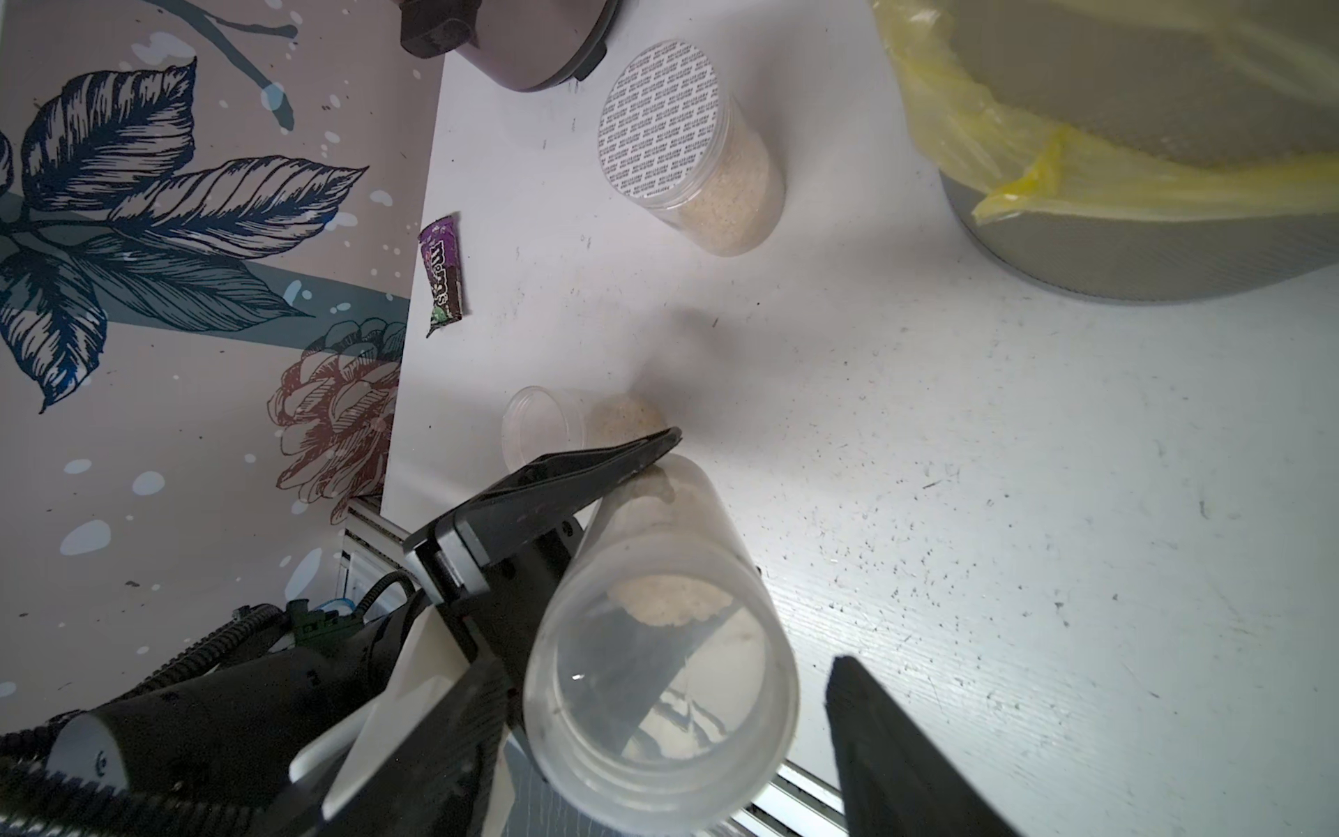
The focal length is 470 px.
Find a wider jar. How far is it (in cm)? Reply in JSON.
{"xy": [685, 158], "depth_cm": 26.1}
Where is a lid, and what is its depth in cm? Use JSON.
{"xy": [662, 106], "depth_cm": 26.9}
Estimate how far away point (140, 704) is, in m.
0.143
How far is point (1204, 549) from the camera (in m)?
0.239
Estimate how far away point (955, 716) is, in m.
0.291
